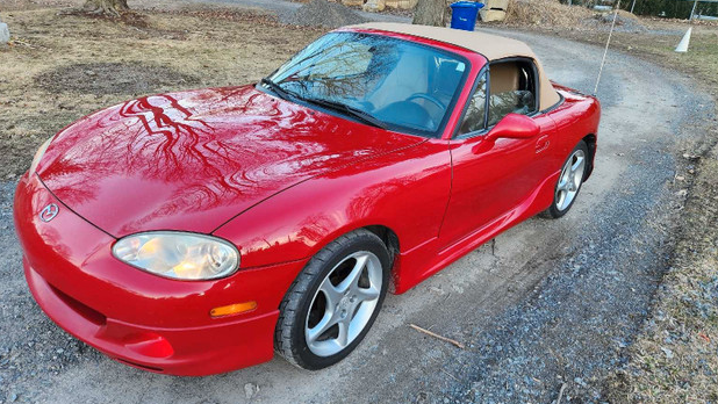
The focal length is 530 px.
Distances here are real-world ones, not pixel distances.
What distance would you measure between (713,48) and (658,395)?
16522mm

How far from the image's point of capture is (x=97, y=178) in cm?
235

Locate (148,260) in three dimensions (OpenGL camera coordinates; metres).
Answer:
(-0.80, -0.22, -2.02)

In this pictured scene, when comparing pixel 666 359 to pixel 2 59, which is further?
pixel 2 59

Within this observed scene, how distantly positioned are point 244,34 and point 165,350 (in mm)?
11166

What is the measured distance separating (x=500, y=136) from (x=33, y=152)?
394cm

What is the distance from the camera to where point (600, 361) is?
2842 mm

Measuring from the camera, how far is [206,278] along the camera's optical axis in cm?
201

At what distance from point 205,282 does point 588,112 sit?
3.48 metres

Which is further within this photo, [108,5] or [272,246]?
[108,5]

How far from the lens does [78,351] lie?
2551 millimetres

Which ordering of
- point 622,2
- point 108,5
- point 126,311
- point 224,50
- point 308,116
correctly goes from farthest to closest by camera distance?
point 622,2 > point 108,5 > point 224,50 > point 308,116 > point 126,311

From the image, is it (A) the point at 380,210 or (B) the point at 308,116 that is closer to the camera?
(A) the point at 380,210

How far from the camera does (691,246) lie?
13.3 feet

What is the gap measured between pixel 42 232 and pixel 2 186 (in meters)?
2.34

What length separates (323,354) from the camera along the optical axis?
100 inches

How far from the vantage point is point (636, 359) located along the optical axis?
2861 millimetres

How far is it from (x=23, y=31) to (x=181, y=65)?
3660mm

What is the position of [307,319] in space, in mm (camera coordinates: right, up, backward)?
(-228, -520, -2344)

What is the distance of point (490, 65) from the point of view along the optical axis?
330 cm

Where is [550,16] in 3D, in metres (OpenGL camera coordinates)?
(7.25, 7.03, -20.19)

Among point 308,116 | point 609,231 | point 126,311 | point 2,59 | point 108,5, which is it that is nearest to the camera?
point 126,311

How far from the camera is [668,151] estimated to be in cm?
639
